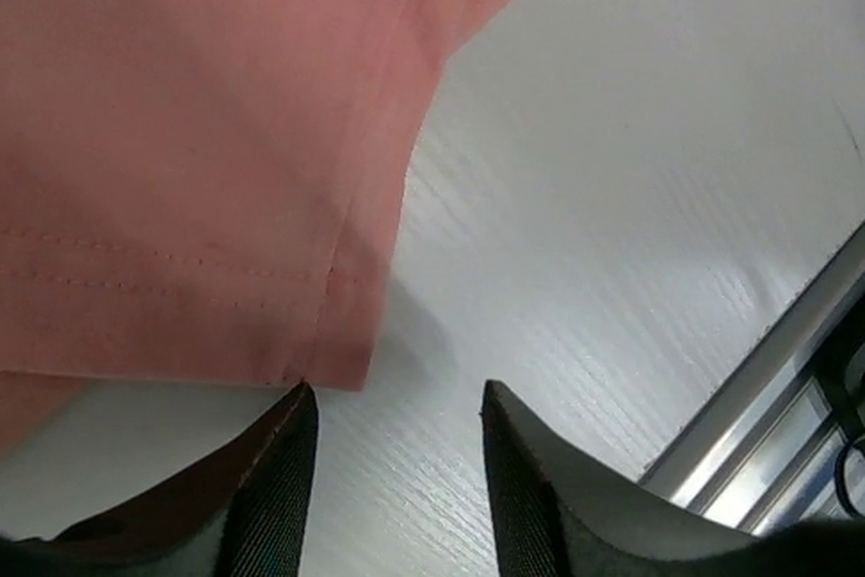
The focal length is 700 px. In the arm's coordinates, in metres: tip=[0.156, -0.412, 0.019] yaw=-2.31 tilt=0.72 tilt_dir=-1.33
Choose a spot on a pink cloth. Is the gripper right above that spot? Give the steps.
Pink cloth: pixel (125, 104)
Going straight down, the gripper lands at: (376, 380)
Offset right in the image ≈ -0.046 m
Offset up in the image ≈ 0.061 m
Image right, in the arm's axes = (cos(yaw), sin(yaw)) = (cos(-2.31), sin(-2.31)) = (-0.674, -0.739)
Image up, in the arm's axes = (-sin(yaw), cos(yaw)) = (0.739, -0.674)
Move = offset right · image right + offset up · image up = -0.046 · (-0.674, -0.739) + 0.061 · (0.739, -0.674) = (0.076, -0.007) m
Target = tip + move = (0.156, -0.412) + (0.076, -0.007) = (0.232, -0.419) m
Length of the move = √(0.076² + (-0.007)²) = 0.076 m
Lined up (within 0.02 m)? 0.076 ≥ 0.02, so no
